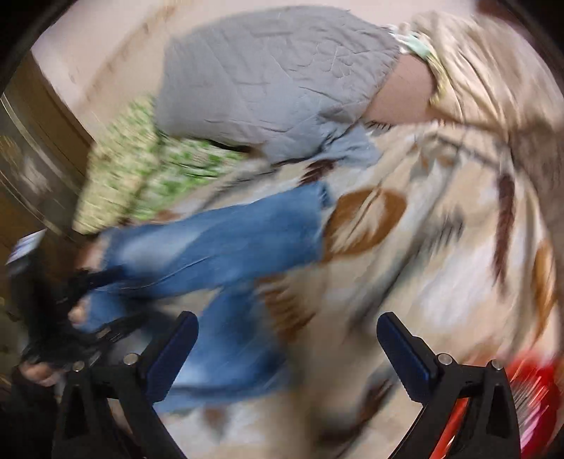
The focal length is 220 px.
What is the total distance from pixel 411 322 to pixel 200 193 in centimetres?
46.0

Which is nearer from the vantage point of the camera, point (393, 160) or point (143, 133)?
point (393, 160)

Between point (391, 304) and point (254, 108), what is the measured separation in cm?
36.4

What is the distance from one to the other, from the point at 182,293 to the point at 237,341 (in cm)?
13.2

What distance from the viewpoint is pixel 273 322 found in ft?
0.815

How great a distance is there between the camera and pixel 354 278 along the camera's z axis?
242 mm

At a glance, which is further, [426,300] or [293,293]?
[293,293]

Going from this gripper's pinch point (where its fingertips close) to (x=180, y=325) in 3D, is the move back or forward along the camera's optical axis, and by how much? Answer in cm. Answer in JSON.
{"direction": "back", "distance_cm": 4.0}

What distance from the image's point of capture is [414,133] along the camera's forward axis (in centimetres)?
33.7

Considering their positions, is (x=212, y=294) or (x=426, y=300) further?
(x=212, y=294)

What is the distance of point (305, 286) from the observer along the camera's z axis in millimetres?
259

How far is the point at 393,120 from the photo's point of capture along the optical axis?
372 millimetres

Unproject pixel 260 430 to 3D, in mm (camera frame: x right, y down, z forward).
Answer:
(-29, 204, 181)

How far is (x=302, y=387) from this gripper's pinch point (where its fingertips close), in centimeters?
13.1

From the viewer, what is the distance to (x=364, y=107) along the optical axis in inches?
12.94

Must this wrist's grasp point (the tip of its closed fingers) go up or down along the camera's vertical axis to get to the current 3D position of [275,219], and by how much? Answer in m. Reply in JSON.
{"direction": "up", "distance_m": 0.074}

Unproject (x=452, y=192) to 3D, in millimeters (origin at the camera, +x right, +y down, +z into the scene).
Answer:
(246, -84, 244)

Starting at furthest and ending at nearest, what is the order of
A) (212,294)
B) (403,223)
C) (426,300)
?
(212,294) > (403,223) > (426,300)

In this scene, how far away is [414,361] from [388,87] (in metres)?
0.482

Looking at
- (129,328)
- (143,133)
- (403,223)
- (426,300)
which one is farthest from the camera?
(143,133)

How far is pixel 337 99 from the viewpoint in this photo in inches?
11.55

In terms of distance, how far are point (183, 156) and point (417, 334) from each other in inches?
22.58

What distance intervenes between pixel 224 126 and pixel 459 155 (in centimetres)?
44.8

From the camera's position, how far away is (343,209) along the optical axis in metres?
0.299

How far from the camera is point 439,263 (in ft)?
0.707

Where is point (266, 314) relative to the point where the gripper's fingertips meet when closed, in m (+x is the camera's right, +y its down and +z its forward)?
(-0.025, 0.042, 0.127)

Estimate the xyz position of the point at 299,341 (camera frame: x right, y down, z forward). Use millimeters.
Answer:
(14, 101, 224)
